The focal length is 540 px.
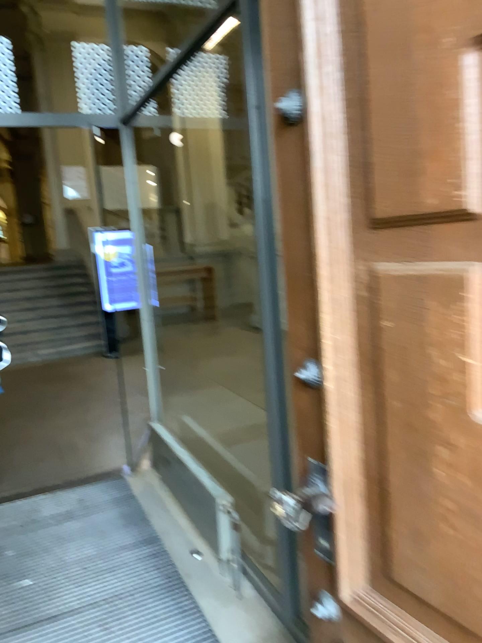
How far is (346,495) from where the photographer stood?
1061mm

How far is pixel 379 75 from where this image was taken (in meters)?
0.83

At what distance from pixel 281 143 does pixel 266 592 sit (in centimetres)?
192

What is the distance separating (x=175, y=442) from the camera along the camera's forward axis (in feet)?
10.3

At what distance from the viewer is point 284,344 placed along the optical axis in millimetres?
1685

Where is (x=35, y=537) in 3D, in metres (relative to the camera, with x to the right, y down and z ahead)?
(-1.13, 1.19, 2.93)

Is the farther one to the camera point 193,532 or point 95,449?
point 95,449

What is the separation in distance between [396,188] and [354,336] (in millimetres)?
283

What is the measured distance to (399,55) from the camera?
0.80 meters

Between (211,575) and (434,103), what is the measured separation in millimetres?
2279

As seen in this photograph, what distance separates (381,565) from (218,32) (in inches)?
72.6

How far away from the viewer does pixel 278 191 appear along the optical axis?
1.15 metres

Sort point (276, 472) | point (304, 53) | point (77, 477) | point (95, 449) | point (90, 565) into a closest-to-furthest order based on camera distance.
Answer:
point (304, 53) < point (276, 472) < point (90, 565) < point (77, 477) < point (95, 449)

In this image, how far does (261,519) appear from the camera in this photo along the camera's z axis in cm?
252

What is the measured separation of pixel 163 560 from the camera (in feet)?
8.57

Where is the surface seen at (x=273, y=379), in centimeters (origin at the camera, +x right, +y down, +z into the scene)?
(11, 21, 193)

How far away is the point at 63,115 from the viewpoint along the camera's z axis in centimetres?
332

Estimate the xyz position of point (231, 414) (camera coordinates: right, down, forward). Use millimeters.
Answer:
(-98, 843, 4777)

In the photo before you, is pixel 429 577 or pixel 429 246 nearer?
pixel 429 246

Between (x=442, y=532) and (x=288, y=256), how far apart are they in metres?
0.58

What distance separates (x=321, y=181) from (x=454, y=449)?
0.51 metres

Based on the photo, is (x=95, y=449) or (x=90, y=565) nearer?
(x=90, y=565)

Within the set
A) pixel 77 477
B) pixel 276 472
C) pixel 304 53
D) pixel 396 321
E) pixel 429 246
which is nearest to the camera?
pixel 429 246
